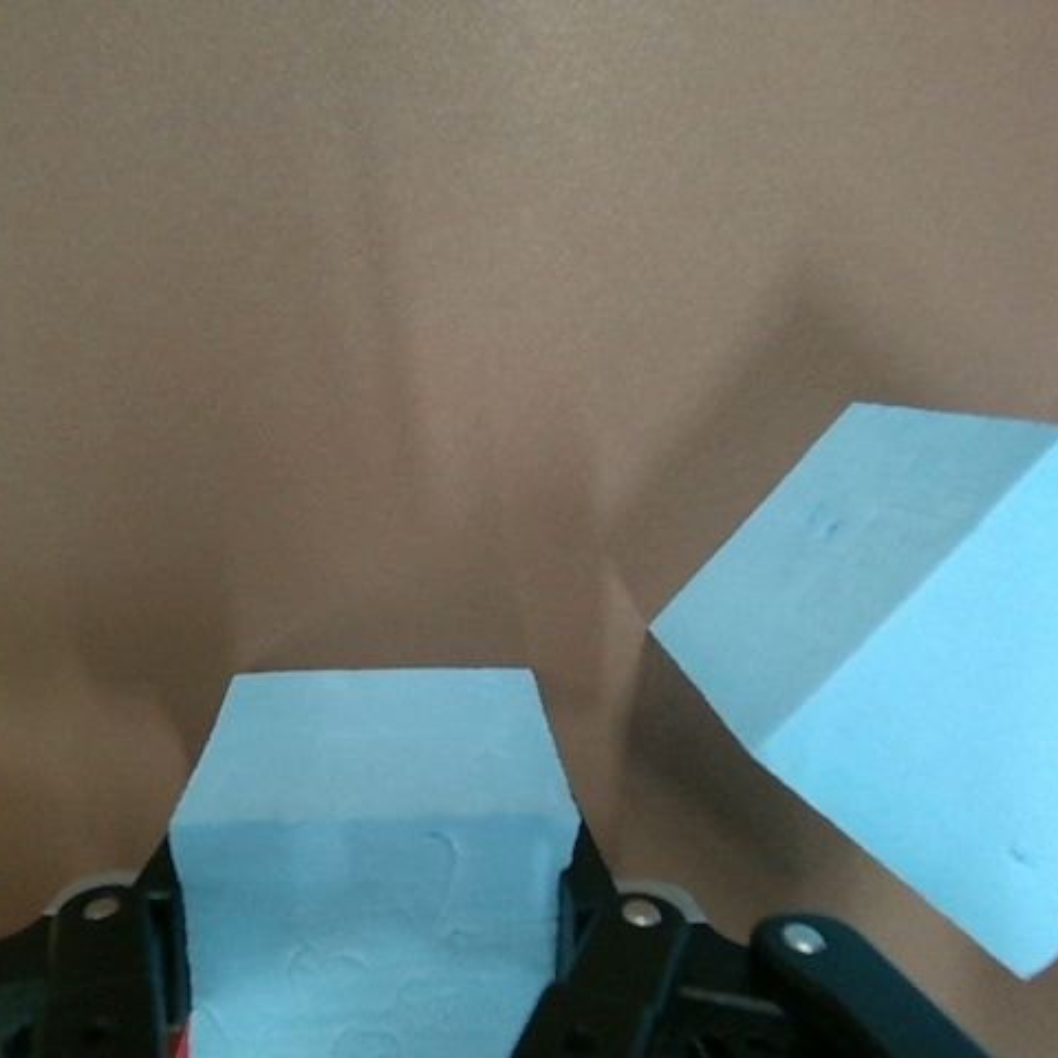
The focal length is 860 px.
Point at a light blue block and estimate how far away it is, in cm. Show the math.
Position in the image: (375, 825)
Endpoints: (177, 864), (565, 864)
Span in pixels = 565 − 177 = 388 px
True span ≈ 5.7 cm
Depth = focal length × true span / span in pixels = 860 × 5.7 / 388 = 12.6 cm
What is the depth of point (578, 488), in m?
0.170
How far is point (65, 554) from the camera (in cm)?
17.1
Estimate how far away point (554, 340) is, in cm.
16.4
